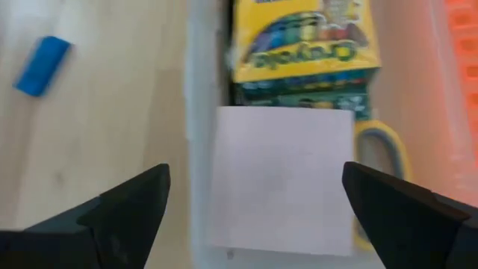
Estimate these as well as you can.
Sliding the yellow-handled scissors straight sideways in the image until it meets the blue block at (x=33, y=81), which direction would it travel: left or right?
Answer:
Left
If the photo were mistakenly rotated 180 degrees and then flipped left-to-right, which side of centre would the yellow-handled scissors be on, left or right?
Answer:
Right
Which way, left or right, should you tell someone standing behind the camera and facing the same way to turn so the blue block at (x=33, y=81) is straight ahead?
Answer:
Left
